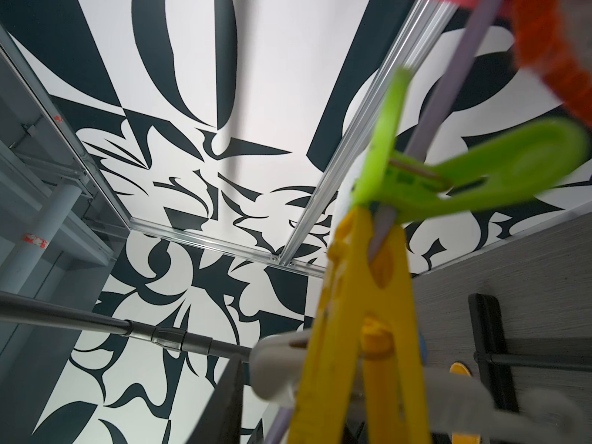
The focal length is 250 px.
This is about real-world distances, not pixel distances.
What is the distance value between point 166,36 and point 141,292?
2.181 ft

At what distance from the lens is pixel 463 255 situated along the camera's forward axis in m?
0.672

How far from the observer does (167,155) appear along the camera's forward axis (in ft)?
1.633

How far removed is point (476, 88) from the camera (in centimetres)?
33.5

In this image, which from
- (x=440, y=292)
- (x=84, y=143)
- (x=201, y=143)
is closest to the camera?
(x=201, y=143)

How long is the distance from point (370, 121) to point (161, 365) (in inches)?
29.93

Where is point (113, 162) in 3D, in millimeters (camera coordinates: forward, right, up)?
(540, -425, 129)

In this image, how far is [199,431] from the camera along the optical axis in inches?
2.30

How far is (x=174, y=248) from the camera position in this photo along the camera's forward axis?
0.801 m

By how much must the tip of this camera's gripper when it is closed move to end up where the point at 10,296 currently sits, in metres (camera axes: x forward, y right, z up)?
(0.070, -0.202, 0.000)

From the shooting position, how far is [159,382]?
646 mm

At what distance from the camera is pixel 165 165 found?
0.526 m

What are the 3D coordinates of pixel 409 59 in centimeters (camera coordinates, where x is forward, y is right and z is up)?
(28.2, 12.1, 16.4)

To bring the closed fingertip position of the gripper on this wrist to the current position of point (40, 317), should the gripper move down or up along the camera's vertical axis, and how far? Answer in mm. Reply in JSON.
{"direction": "down", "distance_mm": 23}

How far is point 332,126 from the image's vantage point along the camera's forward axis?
0.398 m

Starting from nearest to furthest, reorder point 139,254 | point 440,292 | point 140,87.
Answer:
point 140,87 < point 440,292 < point 139,254

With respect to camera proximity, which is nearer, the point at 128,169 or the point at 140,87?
the point at 140,87

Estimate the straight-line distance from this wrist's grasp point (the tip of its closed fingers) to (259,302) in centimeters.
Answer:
75.4

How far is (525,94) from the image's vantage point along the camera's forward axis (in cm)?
33.6

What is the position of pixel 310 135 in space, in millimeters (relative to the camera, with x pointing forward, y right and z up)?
(415, 21, 133)

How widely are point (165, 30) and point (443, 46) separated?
335 mm

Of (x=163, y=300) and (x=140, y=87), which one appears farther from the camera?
(x=163, y=300)

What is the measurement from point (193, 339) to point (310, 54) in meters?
0.423

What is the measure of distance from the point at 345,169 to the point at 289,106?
13.6 cm

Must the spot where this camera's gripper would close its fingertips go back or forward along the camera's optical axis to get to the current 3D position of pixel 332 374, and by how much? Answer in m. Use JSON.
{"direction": "back", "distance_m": 0.033}

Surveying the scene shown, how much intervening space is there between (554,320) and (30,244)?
262.2 cm
